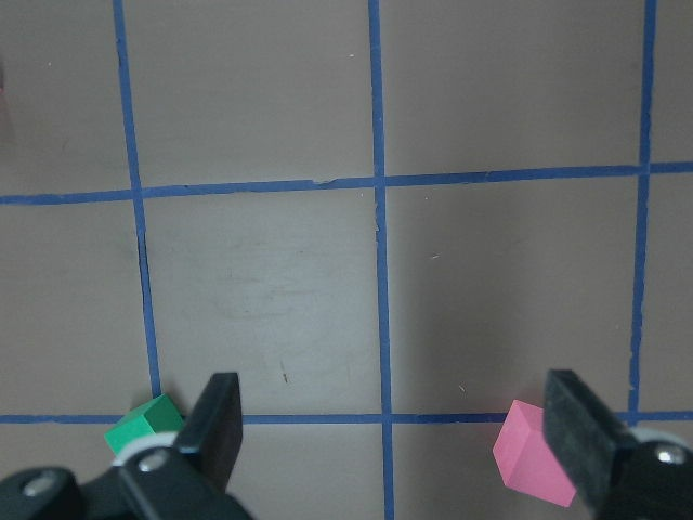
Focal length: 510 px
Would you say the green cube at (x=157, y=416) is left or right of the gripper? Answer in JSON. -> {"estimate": "left"}
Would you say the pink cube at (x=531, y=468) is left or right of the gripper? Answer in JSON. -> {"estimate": "right"}
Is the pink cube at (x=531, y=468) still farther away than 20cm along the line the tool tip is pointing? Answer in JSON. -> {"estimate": true}
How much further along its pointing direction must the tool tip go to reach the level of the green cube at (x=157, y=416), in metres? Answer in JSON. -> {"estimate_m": 0.307}
